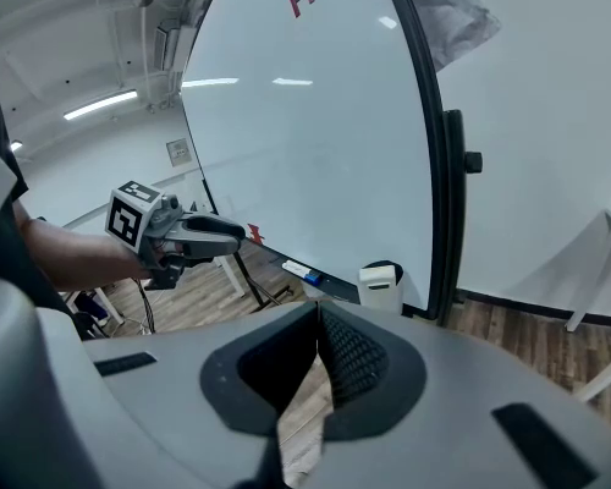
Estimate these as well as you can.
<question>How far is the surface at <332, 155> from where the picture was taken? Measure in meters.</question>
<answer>approximately 0.278m</answer>
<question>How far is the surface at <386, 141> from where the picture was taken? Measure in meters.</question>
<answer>approximately 0.201m</answer>
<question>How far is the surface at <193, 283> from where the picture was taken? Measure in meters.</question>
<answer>approximately 2.348m</answer>
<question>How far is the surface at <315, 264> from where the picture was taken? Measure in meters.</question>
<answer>approximately 0.497m</answer>
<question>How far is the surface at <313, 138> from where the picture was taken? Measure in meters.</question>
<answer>approximately 0.287m</answer>
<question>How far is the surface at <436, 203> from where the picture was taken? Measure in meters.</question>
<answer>approximately 0.195m</answer>
